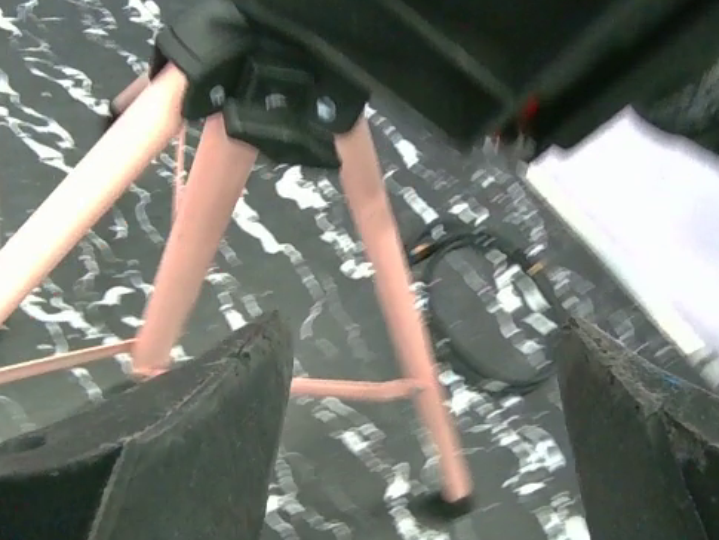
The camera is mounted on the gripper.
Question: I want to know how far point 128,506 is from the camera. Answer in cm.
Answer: 7.4

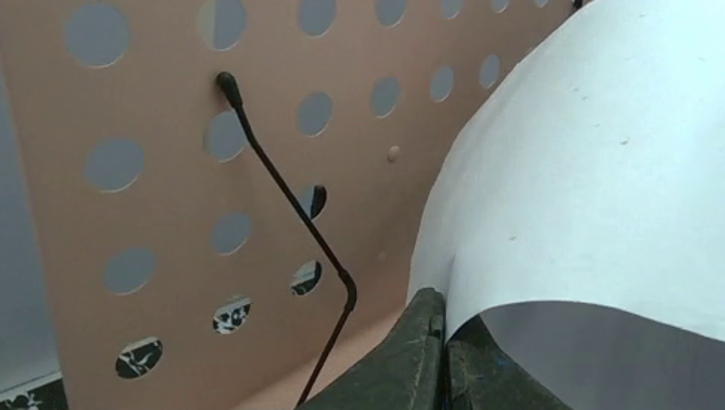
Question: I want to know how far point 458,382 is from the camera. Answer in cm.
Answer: 9.0

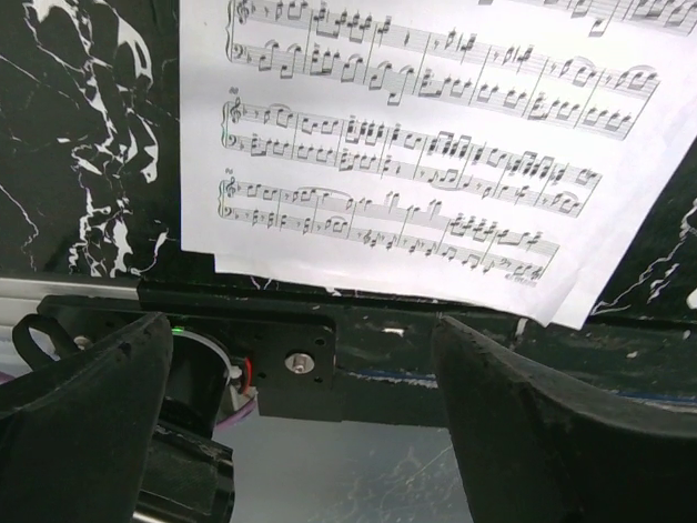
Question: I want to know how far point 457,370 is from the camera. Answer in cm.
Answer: 13.0

